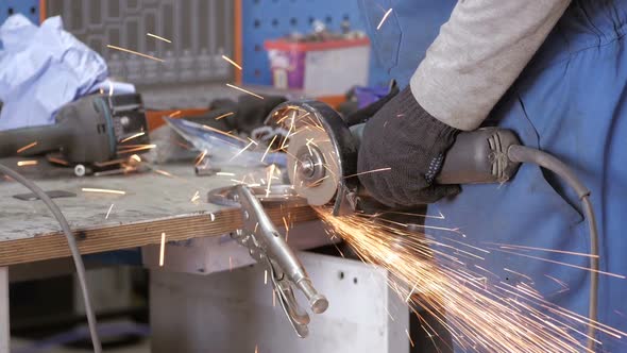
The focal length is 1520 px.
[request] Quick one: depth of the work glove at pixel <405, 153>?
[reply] approximately 1.76 m
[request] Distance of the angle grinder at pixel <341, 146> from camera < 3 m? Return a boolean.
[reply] true
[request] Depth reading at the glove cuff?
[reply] approximately 1.73 m
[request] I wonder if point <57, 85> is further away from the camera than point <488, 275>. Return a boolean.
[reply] true
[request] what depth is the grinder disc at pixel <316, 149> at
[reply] approximately 1.87 m
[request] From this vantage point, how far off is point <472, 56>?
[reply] approximately 1.65 m
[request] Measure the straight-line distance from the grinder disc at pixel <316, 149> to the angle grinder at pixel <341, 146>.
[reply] approximately 0.05 m
